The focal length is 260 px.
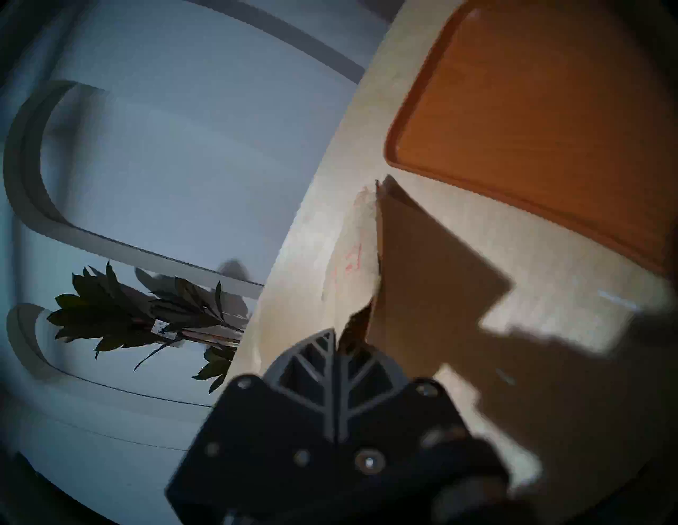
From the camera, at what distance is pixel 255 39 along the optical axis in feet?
3.308

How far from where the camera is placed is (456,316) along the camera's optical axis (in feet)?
0.422

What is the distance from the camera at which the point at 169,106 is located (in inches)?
40.68

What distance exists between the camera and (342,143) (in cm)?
35.3

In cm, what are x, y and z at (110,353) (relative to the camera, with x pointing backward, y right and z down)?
(-159.7, -162.9, 67.8)

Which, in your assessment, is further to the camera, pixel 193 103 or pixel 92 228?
pixel 92 228

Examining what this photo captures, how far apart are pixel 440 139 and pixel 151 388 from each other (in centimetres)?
252.7

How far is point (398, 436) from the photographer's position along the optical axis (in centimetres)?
5.7

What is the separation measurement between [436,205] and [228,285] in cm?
156.5

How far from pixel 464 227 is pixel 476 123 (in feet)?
0.225

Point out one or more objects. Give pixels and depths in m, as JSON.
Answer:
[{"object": "envelope", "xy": [422, 274], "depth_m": 0.157}, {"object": "tray", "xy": [532, 110], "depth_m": 0.114}]

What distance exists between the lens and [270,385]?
2.95 inches

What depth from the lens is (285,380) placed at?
0.082 meters

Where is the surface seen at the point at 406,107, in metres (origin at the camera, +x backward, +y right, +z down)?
(-0.209, 0.061, -0.132)

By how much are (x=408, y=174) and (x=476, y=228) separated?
0.086 m

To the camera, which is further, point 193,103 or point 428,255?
point 193,103

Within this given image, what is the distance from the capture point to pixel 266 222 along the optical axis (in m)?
1.570

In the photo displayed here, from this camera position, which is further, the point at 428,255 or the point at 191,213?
the point at 191,213
